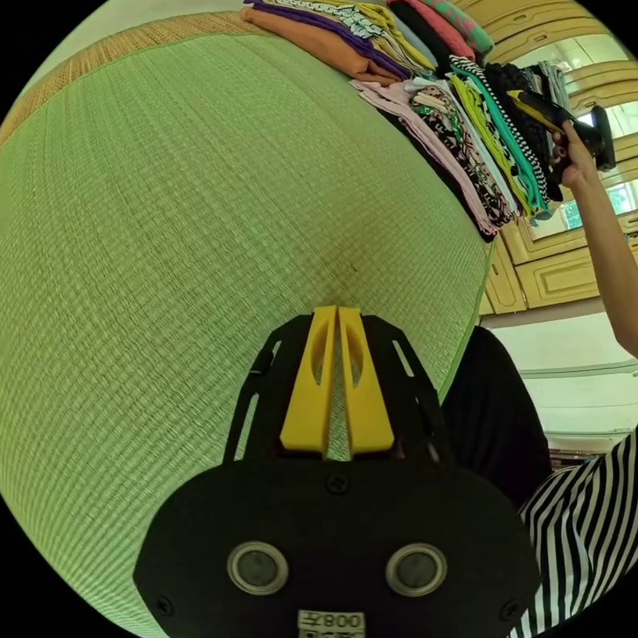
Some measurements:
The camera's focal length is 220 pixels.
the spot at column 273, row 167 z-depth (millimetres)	262
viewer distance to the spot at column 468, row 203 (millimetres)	513
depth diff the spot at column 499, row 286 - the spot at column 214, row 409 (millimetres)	1502
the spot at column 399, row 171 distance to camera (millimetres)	405
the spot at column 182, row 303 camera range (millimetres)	194
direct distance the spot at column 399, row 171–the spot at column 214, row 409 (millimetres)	546
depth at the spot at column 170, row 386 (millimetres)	177
